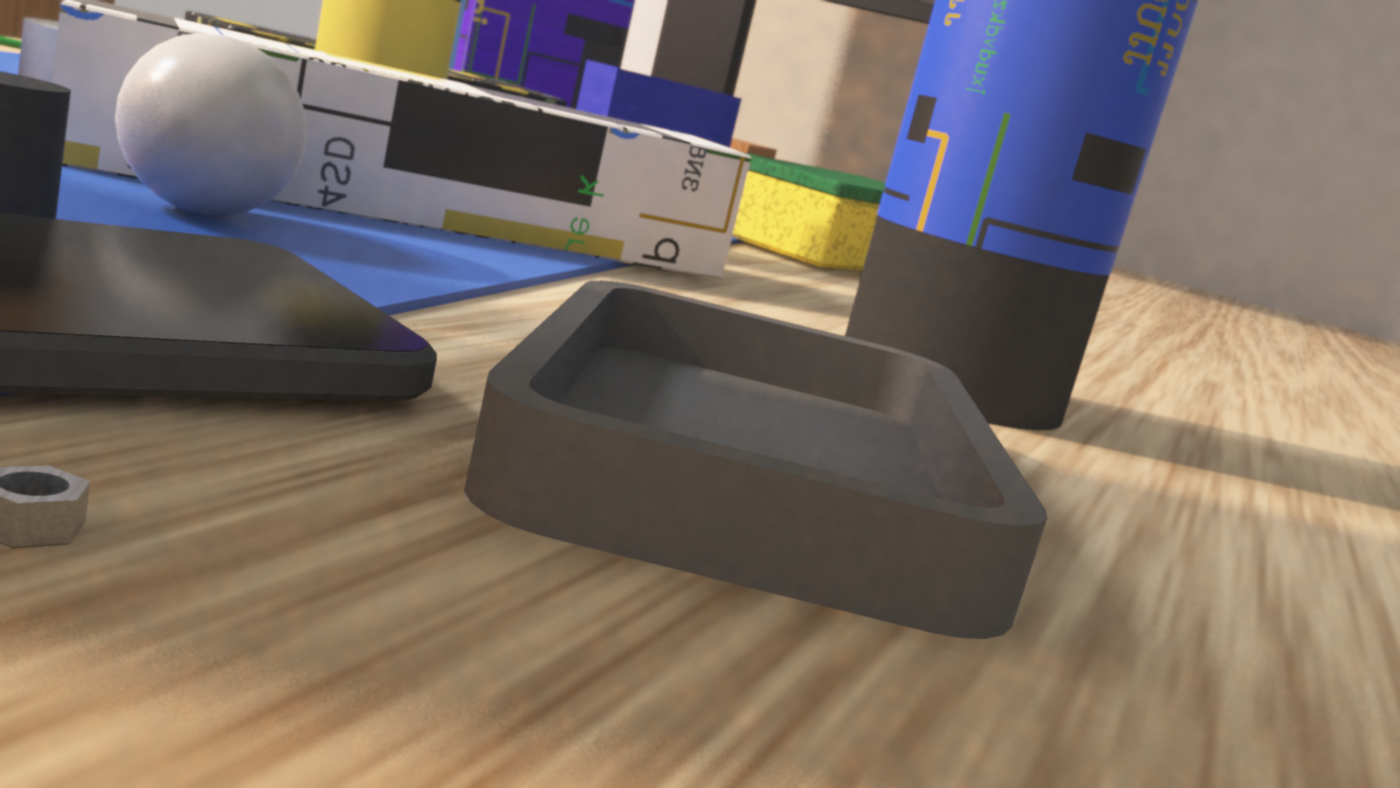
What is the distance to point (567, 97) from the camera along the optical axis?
0.739m

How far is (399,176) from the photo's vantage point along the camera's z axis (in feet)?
1.166

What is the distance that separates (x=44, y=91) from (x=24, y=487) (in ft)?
0.429

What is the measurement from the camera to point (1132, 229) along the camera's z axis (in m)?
1.030

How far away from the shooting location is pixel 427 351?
0.650ft

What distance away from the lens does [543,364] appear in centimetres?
18.3

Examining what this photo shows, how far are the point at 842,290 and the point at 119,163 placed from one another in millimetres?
254

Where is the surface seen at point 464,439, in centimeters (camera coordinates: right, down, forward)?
(-3.7, 0.7, 19.3)

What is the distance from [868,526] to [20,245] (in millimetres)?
142

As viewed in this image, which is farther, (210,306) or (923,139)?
(923,139)

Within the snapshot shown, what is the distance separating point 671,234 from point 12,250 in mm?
224

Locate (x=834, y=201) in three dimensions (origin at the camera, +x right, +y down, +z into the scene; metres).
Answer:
(0.054, -0.077, 0.500)

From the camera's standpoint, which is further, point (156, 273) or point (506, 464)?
point (156, 273)

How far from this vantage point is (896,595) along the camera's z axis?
161 mm

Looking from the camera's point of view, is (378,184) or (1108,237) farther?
(378,184)

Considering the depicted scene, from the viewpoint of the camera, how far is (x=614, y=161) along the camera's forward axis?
38.0 cm

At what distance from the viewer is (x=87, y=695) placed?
4.10 inches
